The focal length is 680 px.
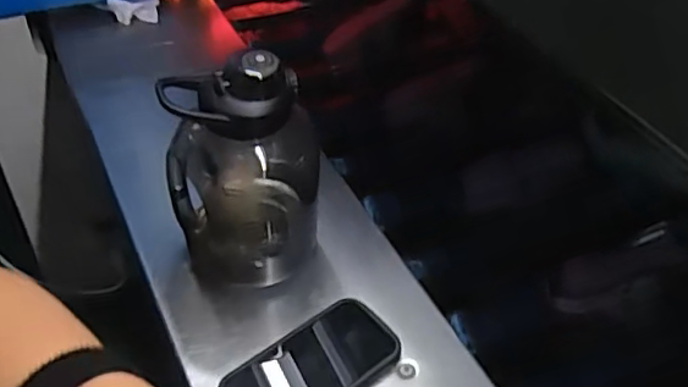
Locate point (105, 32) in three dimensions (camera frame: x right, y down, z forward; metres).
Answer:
(-0.357, -0.242, 1.035)

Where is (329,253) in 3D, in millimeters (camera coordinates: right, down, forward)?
(-15, 61, 697)

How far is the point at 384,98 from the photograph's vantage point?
99.0 centimetres

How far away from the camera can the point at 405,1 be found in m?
1.107

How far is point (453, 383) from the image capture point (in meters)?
0.602

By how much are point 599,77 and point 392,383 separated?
0.493 metres

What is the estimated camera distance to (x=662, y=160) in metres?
0.844

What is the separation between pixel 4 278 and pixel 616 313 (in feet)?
1.850

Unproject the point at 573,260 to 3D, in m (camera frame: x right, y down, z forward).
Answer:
(0.243, 0.071, 0.714)

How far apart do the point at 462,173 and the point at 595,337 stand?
265 millimetres

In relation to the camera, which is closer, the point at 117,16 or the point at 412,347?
the point at 412,347

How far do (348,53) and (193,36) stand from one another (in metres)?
0.238

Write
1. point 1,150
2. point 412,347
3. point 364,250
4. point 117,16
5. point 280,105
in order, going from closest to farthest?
point 280,105 → point 412,347 → point 364,250 → point 117,16 → point 1,150

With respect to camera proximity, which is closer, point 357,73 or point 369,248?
point 369,248

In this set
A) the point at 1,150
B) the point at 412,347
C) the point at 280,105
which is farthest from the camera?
the point at 1,150

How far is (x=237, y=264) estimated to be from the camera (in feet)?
2.139

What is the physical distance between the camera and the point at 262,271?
0.655m

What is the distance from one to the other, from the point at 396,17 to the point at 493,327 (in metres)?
0.586

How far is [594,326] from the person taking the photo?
2.207 ft

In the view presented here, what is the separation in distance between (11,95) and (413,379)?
2.696 ft

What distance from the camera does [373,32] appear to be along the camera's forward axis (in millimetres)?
1085

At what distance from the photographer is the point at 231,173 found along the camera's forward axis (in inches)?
25.47

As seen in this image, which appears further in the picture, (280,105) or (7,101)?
(7,101)
